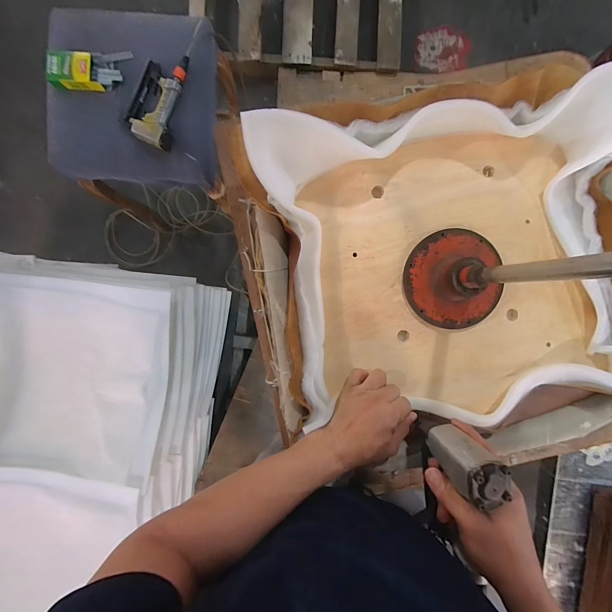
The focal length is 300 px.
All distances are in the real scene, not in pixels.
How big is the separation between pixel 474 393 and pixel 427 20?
1.855 metres

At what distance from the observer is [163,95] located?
0.766 meters

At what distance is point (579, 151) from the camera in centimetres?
43.3

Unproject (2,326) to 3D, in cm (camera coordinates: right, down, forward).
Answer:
(-88.7, 5.9, 86.8)

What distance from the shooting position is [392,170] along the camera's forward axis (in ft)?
1.450

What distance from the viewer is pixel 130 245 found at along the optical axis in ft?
4.927

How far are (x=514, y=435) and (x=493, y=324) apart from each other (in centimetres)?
16.5

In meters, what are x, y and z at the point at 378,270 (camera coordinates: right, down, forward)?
(0.110, -0.054, 0.450)

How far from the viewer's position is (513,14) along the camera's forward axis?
1.472 meters

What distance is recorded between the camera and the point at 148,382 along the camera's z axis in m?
0.888

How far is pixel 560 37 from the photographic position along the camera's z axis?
152.0 cm

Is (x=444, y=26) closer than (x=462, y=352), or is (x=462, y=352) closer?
(x=462, y=352)

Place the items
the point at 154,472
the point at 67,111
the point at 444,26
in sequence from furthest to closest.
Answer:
the point at 444,26 → the point at 154,472 → the point at 67,111

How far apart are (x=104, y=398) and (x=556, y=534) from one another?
4.363 ft

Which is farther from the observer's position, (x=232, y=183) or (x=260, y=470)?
(x=232, y=183)

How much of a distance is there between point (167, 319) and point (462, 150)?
832 millimetres

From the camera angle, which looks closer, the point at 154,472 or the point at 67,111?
the point at 67,111

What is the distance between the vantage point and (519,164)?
1.465 ft

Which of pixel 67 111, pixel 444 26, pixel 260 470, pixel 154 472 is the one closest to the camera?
pixel 260 470

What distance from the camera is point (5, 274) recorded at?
861 millimetres

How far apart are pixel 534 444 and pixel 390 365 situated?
238 mm

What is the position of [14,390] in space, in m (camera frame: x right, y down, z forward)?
(-0.919, 0.265, 0.936)

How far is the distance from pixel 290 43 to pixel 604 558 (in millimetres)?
2119
